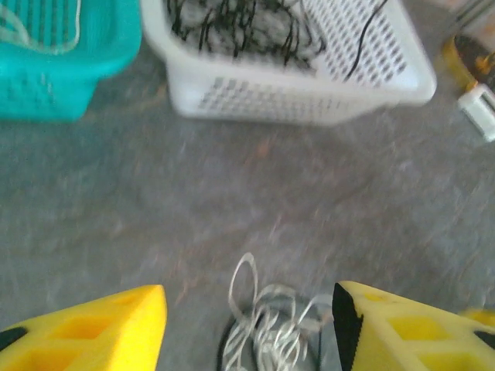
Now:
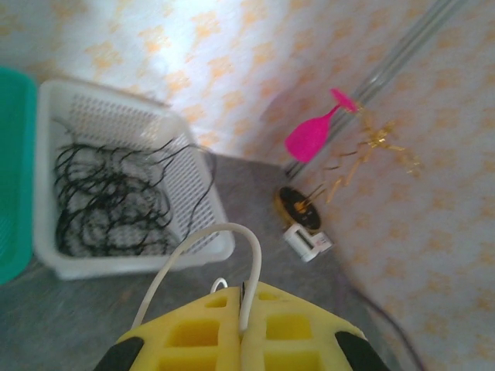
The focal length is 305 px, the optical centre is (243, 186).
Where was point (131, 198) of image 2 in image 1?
[260, 17]
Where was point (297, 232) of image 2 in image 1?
[482, 96]
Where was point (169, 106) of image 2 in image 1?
out of view
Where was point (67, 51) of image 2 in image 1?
out of view
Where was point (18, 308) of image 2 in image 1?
[131, 144]
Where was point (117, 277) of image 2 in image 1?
[250, 123]
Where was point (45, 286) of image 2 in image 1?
[160, 121]
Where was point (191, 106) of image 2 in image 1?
out of view
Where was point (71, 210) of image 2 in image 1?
[184, 24]
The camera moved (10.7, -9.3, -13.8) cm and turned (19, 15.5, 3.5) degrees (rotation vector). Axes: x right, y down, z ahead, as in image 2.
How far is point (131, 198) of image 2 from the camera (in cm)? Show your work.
Same point in image 1: (260, 17)
Lens distortion: small
With the camera's turn undone = (260, 17) rotated by (-19, -15.5, -3.5) degrees = (172, 132)
Parallax in y = 132 - 198 = -66 px
Pixels from centre = 132 - 186 = -54 px
Depth = (focal length × move down - pixels from centre × move ahead) / parallax = (305 × (-9.3) - (-54) × (-13.8)) / (-66) = (-2836.5 - 745.2) / (-66) = -3581.7 / (-66) = 54.3 cm
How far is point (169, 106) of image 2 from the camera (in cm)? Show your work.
Same point in image 1: out of view, so can't triangulate
Depth by eye ≈ 65.7 cm
